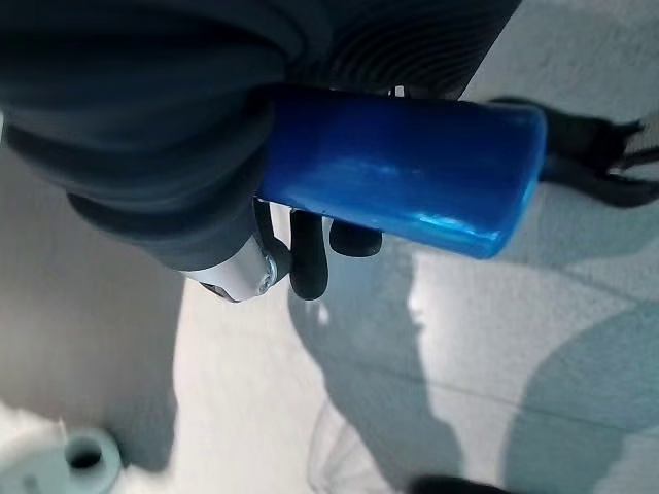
In camera coordinates, the spot at pixel [540, 228] has a depth of 0.399 m.
In camera coordinates, the spot at pixel [227, 135] has a depth of 0.061 m.
In camera coordinates, the spot at pixel [636, 127] has a depth of 0.357 m.
In camera coordinates, the spot at pixel [498, 89] has a depth of 0.388 m.
In camera coordinates, the spot at pixel [239, 141] has a depth of 0.064 m.
In camera coordinates, the spot at pixel [548, 319] has a depth of 0.412 m.
Relative to the camera, the spot at pixel [277, 425] sits at a depth of 0.470 m.
The straight-line distance between the spot at pixel [277, 425] and the spot at pixel [540, 228] is 0.435 m.
